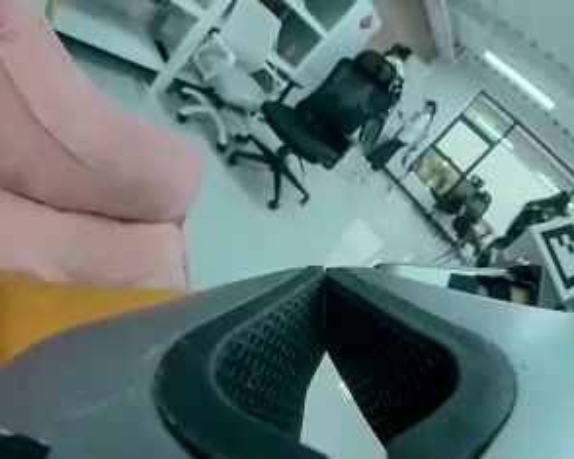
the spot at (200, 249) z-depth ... 130.8 cm
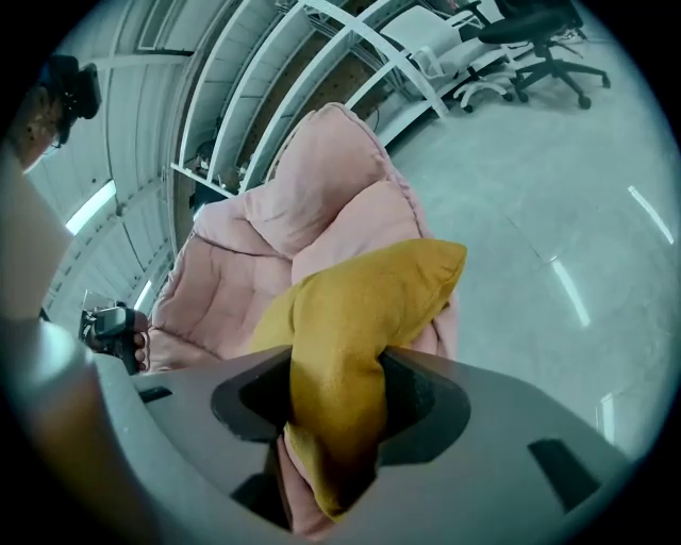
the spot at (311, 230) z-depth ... 33.9 cm
